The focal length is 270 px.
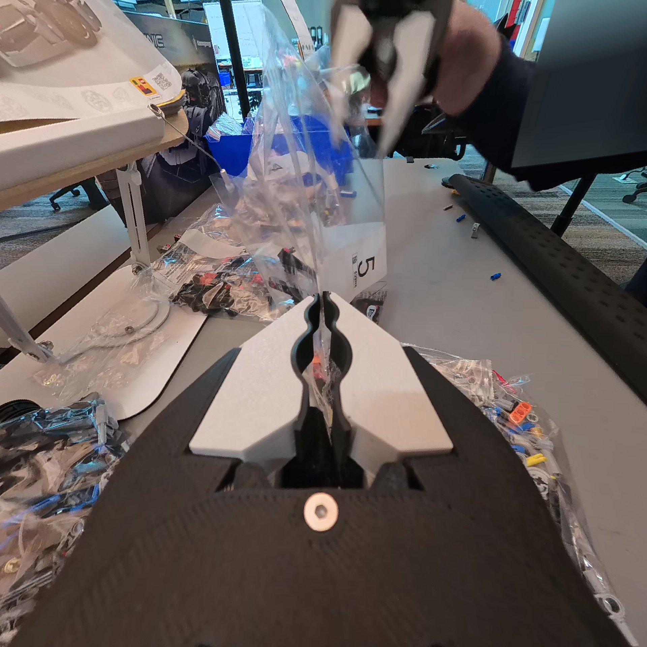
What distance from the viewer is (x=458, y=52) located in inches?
10.65

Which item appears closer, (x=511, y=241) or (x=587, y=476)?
(x=587, y=476)

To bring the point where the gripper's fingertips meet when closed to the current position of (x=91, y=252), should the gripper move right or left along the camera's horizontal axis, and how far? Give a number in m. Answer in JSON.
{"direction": "left", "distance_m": 0.364}

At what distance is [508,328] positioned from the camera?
0.917 feet

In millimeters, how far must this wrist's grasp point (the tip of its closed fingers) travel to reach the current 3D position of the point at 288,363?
71

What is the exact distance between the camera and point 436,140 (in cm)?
158.4

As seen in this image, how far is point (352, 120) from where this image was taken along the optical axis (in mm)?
165

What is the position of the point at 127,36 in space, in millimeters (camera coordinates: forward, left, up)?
(245, 176, 259)

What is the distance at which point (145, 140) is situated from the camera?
0.781 feet

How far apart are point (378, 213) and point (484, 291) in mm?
209

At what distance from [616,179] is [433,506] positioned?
3790 millimetres

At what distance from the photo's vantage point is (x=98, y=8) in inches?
9.27

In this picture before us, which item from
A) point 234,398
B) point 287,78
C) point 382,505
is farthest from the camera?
point 287,78

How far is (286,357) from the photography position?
0.090 m

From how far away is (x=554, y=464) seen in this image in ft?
0.599

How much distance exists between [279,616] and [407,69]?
12.15 inches

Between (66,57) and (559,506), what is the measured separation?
46.0cm

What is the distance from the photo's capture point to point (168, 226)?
48.1cm

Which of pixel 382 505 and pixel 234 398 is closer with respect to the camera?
pixel 382 505

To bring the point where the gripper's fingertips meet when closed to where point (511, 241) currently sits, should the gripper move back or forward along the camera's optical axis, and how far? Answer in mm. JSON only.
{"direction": "forward", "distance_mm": 214}

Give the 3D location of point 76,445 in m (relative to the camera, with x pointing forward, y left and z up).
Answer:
(0.189, 0.172, -0.085)

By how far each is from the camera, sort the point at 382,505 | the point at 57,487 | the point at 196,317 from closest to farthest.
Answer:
the point at 382,505 < the point at 57,487 < the point at 196,317

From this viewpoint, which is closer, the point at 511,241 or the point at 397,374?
the point at 397,374

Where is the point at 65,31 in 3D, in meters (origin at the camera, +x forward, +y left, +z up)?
(0.215, 0.205, 0.231)

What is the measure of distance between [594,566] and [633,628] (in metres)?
0.029

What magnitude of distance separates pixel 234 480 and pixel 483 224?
0.514 meters

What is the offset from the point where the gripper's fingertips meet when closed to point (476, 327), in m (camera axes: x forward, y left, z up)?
(0.129, -0.158, -0.019)
